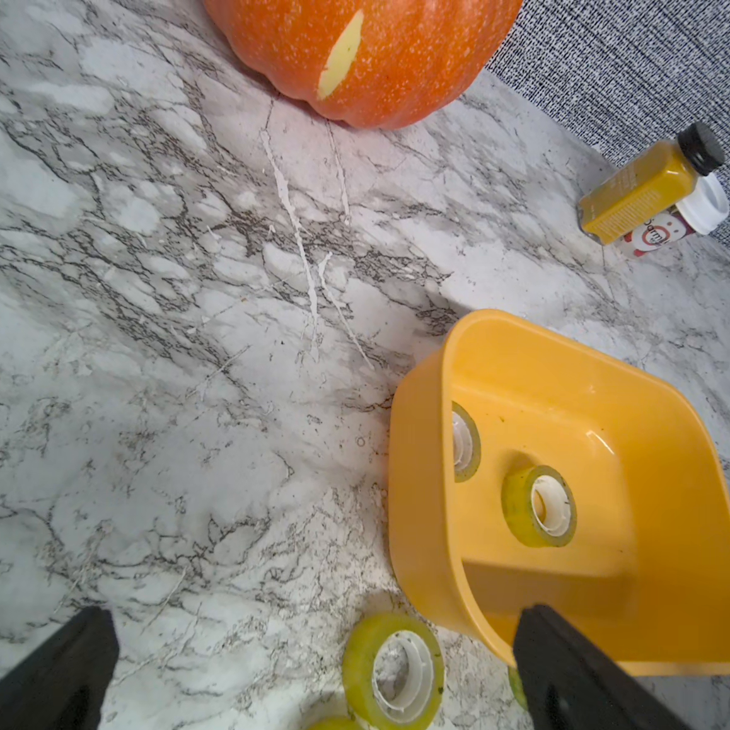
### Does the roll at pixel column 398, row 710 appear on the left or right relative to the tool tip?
right

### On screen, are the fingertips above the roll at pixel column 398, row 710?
yes

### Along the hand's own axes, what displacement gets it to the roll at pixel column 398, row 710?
right 1.6 inches, down 4.8 inches, forward 1.8 inches

